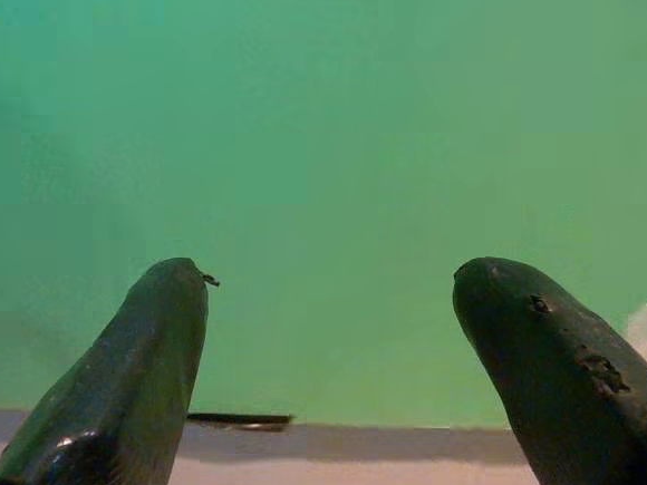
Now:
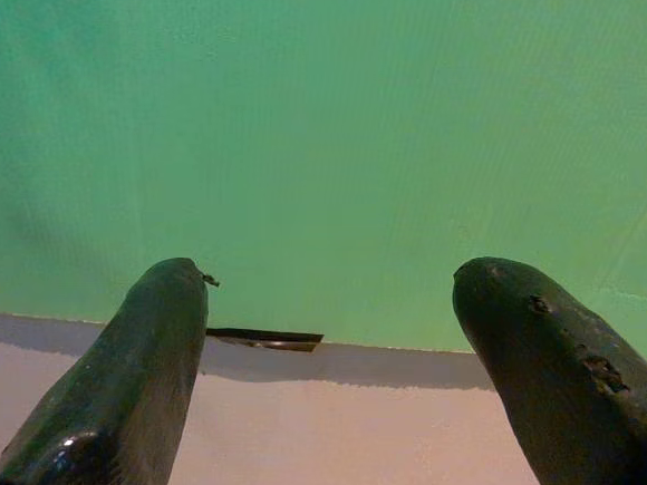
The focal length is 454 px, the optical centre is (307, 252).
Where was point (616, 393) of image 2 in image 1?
on the gripper
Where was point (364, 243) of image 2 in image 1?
[332, 331]
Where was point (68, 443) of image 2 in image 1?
on the gripper
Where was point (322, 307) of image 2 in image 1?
[292, 391]
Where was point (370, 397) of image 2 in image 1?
[343, 474]
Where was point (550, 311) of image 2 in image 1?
on the gripper
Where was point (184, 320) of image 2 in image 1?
on the gripper
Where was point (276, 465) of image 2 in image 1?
out of view
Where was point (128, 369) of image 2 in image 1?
on the gripper
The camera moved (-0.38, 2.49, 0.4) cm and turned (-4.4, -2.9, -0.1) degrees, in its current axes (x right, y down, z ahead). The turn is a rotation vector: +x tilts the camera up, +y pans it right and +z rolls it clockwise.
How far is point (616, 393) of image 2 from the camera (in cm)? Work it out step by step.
Match in image 1: it moves with the camera, so can't triangulate
Depth ≈ 5.9 cm
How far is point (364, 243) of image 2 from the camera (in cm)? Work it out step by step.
Match in image 1: (332, 331)
Lens distortion: small
With the camera's turn undone = (332, 331) rotated by (4.4, 2.9, 0.1) degrees = (355, 296)
Parallax in y = 296 - 243 = 53 px
Pixels from centre = 296 - 252 = 44 px
Depth = (focal length · move down - pixels from centre · move ahead) / parallax = (454 · 2.49 - 44 · 0.4) / 53 = (1130.46 - 17.6) / 53 = 1112.86 / 53 = 21.0 cm
